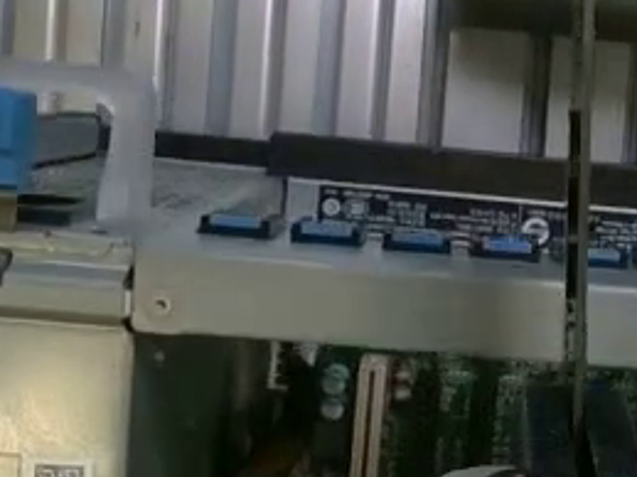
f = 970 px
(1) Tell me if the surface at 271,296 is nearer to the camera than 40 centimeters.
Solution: yes
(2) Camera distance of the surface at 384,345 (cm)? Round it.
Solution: 20 centimeters
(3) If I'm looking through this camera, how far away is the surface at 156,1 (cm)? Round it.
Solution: 37 centimeters
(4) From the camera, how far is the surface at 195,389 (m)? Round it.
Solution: 0.28 meters
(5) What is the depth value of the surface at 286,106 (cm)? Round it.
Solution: 37 centimeters
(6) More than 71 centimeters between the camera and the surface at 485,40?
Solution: no
